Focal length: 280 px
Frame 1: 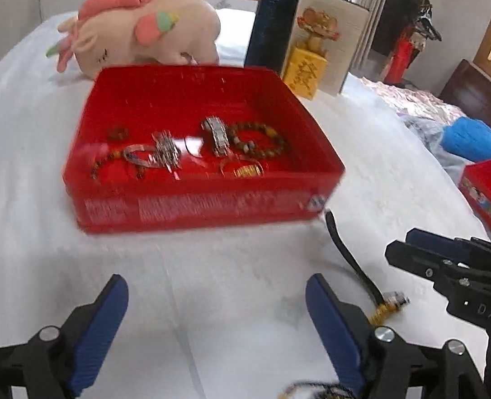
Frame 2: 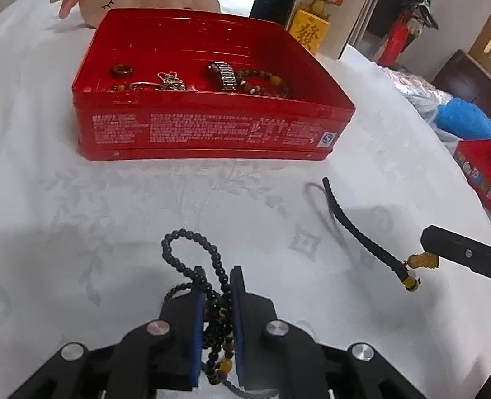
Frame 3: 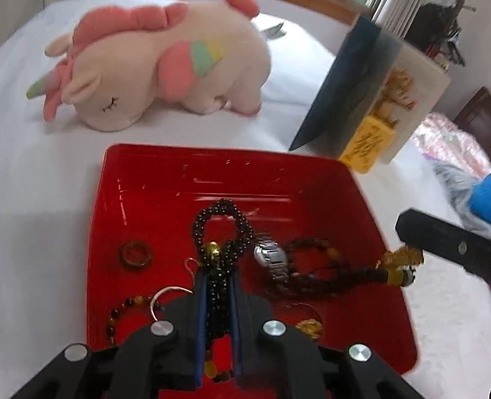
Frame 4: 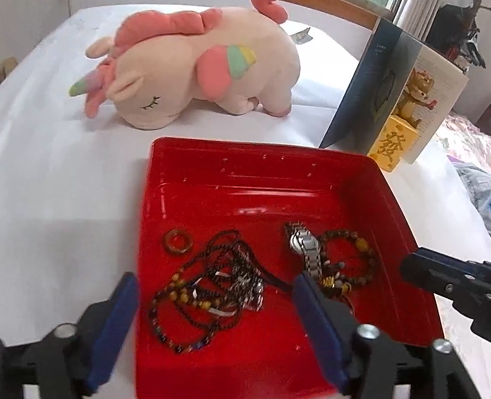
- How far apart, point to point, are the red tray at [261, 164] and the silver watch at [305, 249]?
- 4.0 inches
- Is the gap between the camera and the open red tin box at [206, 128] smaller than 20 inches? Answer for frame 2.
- Yes
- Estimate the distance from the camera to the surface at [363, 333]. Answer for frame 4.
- 3.0 inches
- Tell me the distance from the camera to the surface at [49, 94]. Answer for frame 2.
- 9.5 inches
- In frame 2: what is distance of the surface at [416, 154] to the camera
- 15.1 inches
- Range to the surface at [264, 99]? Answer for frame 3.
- 18.2 inches
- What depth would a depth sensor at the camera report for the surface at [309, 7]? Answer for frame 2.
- 16.9 inches
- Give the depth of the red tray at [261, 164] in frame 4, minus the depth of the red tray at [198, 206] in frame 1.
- 2.7 inches
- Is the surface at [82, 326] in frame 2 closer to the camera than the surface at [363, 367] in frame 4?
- No
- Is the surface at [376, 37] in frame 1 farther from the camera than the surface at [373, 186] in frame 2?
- Yes
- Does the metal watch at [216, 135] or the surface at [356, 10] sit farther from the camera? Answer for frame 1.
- The surface at [356, 10]
